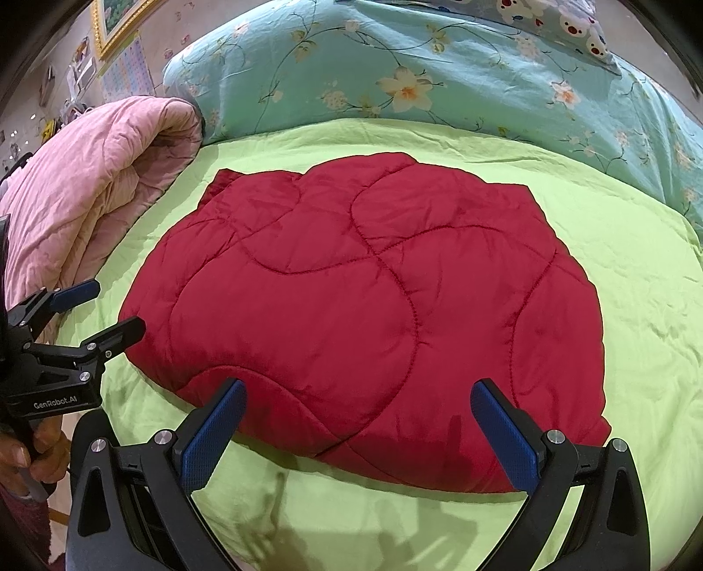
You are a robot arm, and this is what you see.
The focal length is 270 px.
In camera coordinates, the spot at pixel (150, 148) has a depth of 0.488 m.
Along the optical axis, the spot at pixel (188, 112) is offset behind the spot at pixel (305, 247) by 0.272 m.
Of the spot at pixel (211, 159) and the spot at pixel (541, 408), the one sitting further away is the spot at pixel (211, 159).
From where the picture was taken, the spot at pixel (216, 316) is about 0.184 m away.
The spot at pixel (150, 148) and the spot at pixel (211, 159) are 0.204 m apart.
From where the picture was taken, the spot at pixel (414, 383) is about 0.146 m away.
